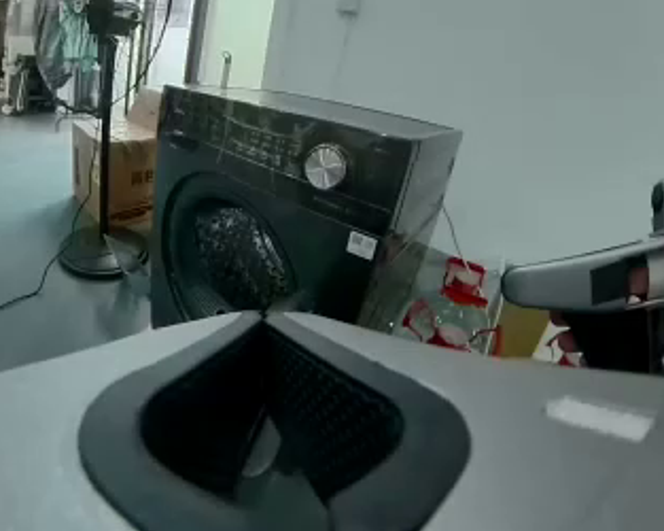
Question: Could you estimate how far the point at (35, 158) is from the camera (meters)? Leave out the unit.
Answer: 1.67

Question: Taking the point at (191, 71) as the reference, how far behind it is the point at (22, 79) in depth (meters)? Leave out the unit.
Answer: 0.38

Question: Is the point at (54, 260) nearer to the camera than the point at (448, 139), or the other way round?
Answer: point at (448, 139)

Question: Which is nearest the camera out of the point at (465, 66) and the point at (18, 139)?
Answer: point at (465, 66)

Question: Judging from the image, how far is the point at (54, 260) from the point at (35, 158) (meters)? Leave out the unit.
Answer: 1.39

